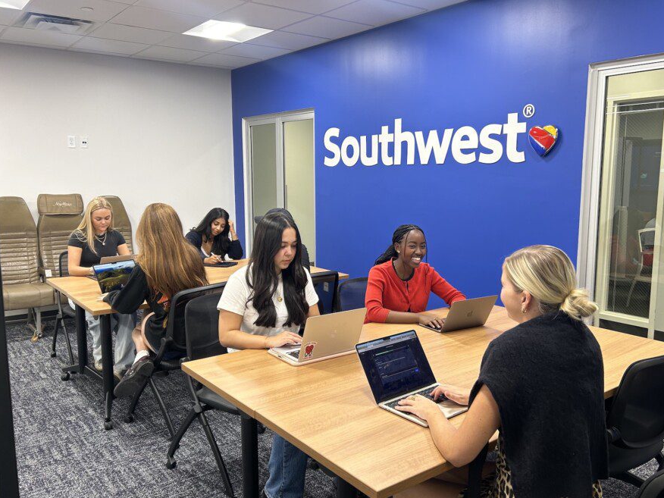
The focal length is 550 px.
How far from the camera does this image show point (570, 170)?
12.2ft

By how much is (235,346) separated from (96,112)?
187 inches

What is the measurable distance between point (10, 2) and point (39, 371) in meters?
2.90

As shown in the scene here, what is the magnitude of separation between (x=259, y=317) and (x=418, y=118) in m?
2.79

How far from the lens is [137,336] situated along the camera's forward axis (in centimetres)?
351

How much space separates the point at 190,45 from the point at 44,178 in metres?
2.10

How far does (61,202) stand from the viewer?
5.82 meters

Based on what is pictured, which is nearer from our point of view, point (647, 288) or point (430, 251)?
point (647, 288)

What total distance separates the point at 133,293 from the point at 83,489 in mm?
1023

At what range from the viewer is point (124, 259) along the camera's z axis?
3787 millimetres

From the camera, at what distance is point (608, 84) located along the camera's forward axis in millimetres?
3526

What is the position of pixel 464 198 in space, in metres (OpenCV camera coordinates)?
(1.05, -0.40, 4.41)

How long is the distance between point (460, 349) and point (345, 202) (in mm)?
3277

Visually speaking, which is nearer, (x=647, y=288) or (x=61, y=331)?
(x=647, y=288)

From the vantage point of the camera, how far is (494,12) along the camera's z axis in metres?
4.06

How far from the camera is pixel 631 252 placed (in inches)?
138

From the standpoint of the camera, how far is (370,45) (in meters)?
5.11

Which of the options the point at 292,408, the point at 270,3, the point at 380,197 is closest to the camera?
the point at 292,408

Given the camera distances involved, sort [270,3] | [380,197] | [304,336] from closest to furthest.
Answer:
[304,336] < [270,3] < [380,197]

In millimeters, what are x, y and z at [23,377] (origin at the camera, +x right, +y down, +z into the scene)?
(-2323, 966, 4206)

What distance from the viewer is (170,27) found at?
16.4 ft

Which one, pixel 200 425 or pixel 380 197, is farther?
pixel 380 197

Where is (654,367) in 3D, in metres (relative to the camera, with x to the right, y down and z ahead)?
(1.12, 0.41, 1.92)
